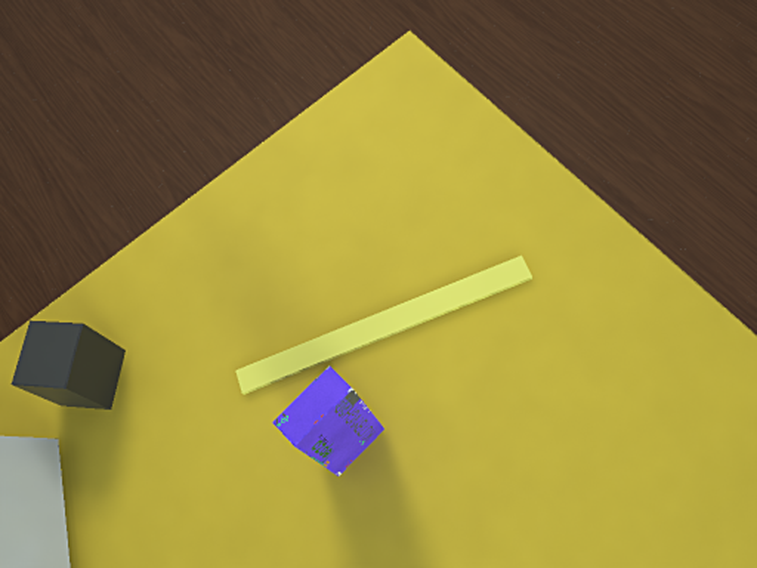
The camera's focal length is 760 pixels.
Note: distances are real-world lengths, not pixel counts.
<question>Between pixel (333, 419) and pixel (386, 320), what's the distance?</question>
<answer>14 cm</answer>
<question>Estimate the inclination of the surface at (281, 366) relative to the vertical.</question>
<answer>90°</answer>
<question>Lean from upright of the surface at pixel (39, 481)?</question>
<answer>25°</answer>
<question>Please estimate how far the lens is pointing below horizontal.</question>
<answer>65°</answer>
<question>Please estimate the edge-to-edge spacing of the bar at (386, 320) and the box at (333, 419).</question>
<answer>5 cm</answer>
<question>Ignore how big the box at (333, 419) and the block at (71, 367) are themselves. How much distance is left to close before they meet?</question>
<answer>17 cm</answer>
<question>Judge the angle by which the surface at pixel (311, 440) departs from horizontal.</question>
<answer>89°</answer>
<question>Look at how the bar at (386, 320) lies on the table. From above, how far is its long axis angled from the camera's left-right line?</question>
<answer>20°</answer>
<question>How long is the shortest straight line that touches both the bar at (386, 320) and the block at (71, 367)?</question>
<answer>10 cm</answer>
